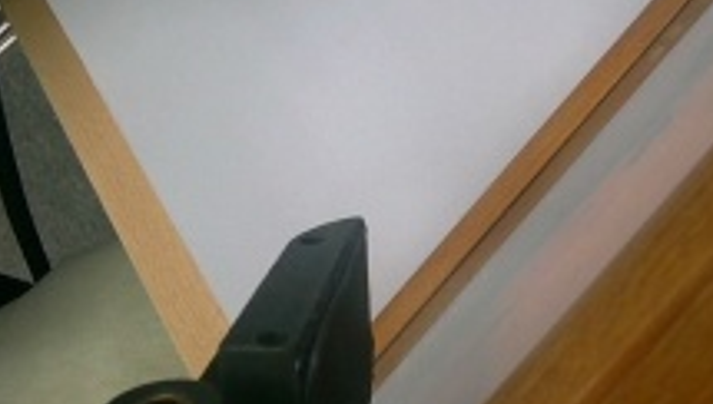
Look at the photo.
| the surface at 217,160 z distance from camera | 212mm |
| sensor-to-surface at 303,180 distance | 199mm |
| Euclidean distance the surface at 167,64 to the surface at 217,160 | 36mm |
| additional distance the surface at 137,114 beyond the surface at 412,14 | 32mm |
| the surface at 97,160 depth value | 233mm |
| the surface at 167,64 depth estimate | 226mm |
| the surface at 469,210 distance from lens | 178mm |
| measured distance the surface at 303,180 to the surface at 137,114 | 60mm |
